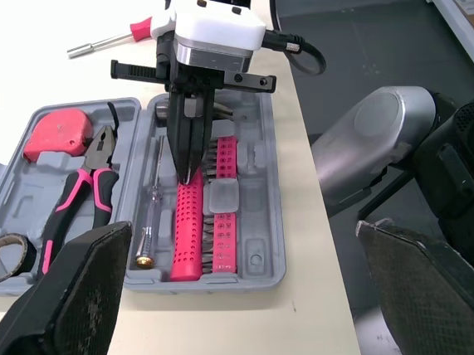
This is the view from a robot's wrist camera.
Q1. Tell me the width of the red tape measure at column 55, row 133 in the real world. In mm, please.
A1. 62 millimeters

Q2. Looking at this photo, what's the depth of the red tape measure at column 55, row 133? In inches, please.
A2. The depth is 12.4 inches.

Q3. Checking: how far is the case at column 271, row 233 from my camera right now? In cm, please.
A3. Roughly 23.2 centimeters.

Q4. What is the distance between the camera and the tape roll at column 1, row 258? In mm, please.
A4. Close to 253 millimeters.

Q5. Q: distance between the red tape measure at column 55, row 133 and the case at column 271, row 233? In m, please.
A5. approx 0.229 meters

